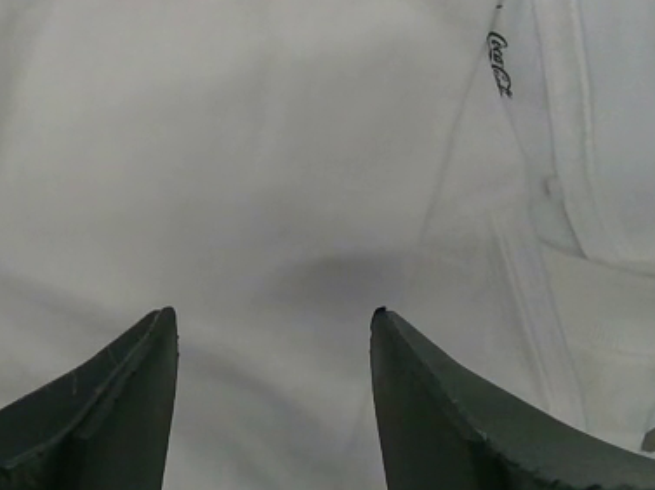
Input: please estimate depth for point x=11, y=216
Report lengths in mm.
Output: 193mm
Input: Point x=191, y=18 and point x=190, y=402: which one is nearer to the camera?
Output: Point x=191, y=18
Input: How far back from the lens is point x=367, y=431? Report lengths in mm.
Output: 201mm
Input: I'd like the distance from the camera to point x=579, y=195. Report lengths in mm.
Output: 182mm
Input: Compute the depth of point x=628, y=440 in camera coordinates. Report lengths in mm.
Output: 202mm
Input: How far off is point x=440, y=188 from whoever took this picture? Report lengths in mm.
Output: 184mm
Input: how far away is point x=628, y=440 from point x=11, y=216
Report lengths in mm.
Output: 190mm
